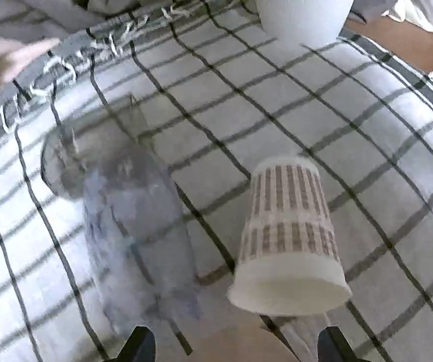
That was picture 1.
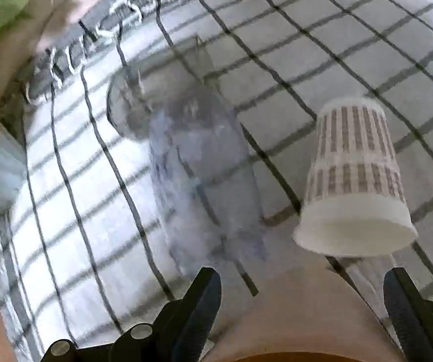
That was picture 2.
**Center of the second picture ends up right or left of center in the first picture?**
left

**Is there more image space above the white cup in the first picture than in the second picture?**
yes

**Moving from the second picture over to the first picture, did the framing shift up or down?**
up

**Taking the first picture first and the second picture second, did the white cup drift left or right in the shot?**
right

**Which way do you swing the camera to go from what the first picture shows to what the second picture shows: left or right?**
left

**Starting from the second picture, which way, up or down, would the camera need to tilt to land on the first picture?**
up

